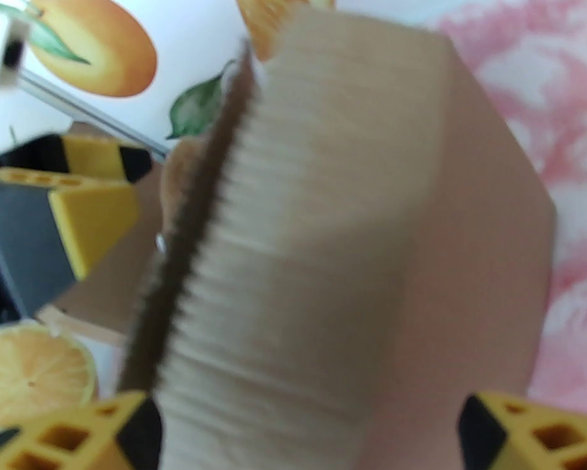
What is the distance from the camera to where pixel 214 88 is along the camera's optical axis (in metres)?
0.65

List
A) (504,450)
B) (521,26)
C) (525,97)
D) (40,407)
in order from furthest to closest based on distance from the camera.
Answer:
(40,407) > (521,26) > (525,97) > (504,450)

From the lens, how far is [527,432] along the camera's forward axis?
0.212 feet

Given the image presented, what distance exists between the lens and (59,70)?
65.0cm

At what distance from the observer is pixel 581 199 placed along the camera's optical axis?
0.760 feet

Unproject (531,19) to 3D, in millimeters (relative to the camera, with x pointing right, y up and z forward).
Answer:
(221, 199, 302)

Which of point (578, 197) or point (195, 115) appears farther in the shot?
point (195, 115)

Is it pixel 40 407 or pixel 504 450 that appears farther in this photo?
pixel 40 407

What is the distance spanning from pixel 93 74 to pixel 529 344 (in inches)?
29.94

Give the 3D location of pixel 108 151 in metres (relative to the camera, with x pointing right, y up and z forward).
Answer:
(-0.117, 0.051, 0.241)

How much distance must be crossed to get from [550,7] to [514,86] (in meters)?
0.10

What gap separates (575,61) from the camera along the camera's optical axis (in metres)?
0.26

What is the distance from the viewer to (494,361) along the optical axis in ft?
0.55

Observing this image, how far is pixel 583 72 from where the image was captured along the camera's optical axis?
25.1 cm

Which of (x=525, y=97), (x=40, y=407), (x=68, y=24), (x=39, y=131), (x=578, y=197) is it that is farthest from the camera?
(x=39, y=131)

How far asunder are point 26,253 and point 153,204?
39.8cm

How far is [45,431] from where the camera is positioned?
66 mm

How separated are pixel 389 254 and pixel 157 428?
3.14 inches

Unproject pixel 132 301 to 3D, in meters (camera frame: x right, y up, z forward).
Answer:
(-0.194, -0.081, 0.475)

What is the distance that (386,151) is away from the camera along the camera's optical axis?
0.413ft

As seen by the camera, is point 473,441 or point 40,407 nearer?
point 473,441

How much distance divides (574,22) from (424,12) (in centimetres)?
19.6

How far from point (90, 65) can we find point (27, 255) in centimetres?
64.1
